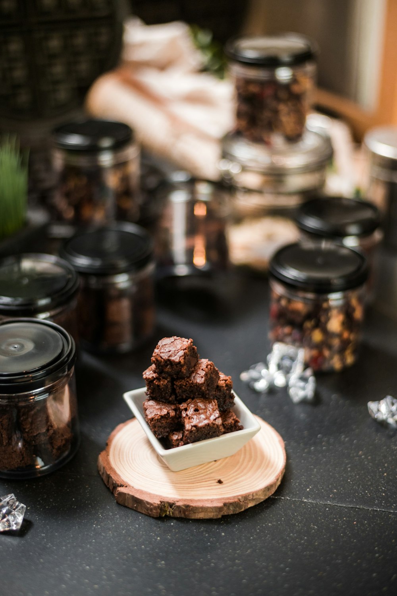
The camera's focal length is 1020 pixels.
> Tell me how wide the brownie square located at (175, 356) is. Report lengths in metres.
0.036 metres or so.
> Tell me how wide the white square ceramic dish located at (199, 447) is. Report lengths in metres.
0.082 metres or so.
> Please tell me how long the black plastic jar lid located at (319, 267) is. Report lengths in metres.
Best guess, 0.089 metres.
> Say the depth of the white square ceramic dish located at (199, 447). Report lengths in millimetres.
Approximately 787 millimetres.
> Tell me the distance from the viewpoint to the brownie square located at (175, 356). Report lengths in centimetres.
About 79.1 centimetres.
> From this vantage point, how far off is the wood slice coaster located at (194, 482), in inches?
I'd say 31.6 inches.
